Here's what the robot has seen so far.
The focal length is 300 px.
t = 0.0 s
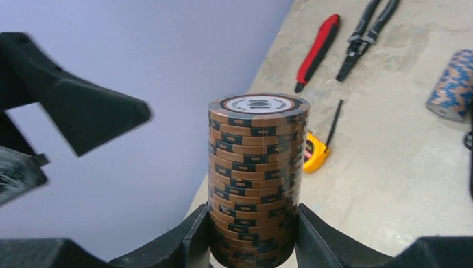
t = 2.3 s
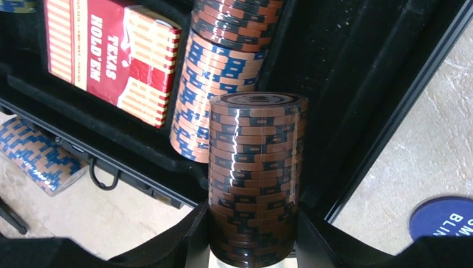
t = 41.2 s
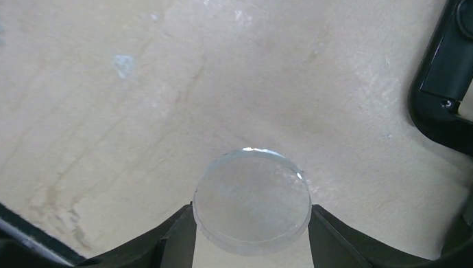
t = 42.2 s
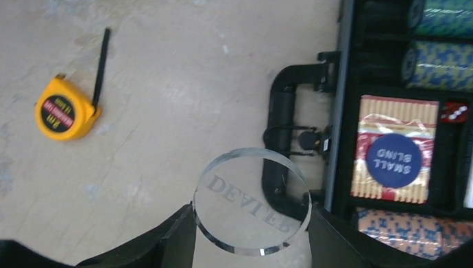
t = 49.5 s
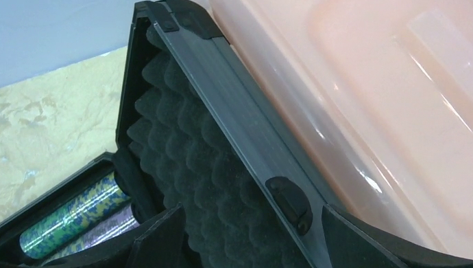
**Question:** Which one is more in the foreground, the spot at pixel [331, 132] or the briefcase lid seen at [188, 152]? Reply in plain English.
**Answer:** The spot at pixel [331, 132] is nearer.

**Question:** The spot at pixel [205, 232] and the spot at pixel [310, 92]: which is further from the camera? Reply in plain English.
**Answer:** The spot at pixel [205, 232] is further away.

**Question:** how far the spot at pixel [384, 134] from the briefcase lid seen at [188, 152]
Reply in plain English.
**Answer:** About 0.152 m apart.

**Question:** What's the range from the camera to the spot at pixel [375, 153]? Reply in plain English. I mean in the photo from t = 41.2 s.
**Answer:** Depth: 0.192 m.

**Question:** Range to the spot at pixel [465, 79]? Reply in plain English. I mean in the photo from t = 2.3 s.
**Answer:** 0.138 m, roughly.

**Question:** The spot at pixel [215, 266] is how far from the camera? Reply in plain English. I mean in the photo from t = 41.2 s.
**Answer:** Depth: 0.250 m.

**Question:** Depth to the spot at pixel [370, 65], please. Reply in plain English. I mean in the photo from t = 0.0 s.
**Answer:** It's 0.450 m away.

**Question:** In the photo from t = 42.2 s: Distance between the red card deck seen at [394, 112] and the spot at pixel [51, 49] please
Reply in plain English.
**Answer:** Just about 0.363 m.

